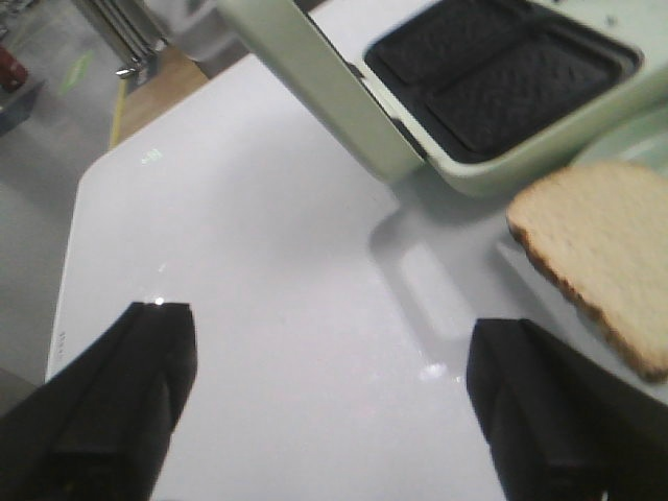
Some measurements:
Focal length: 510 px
(1) How far are the spot at pixel (222, 422) and the spot at pixel (460, 400) from each other (cm)? Tell me briefly.
Solution: Around 18.4 cm, point to point.
(2) distance camera the spot at pixel (452, 342)
Give it in cm. Tell me briefly.
Solution: I'd say 33.6 cm.
(3) Is the spot at pixel (460, 400) nearer the camera than the spot at pixel (231, 255), or is it the reverse? Tell me briefly.
Solution: The spot at pixel (460, 400) is nearer the lens.
(4) Quick one: depth of the spot at pixel (525, 106) (cm)? Tell me briefly.
Solution: Roughly 35.9 cm from the viewpoint.
(5) depth of the spot at pixel (302, 317)
Give it in cm. Tell me briefly.
Solution: The spot at pixel (302, 317) sits about 41.3 cm away.
(6) Quick one: depth of the spot at pixel (222, 422) (cm)? Tell me briefly.
Solution: It's 38.9 cm away.
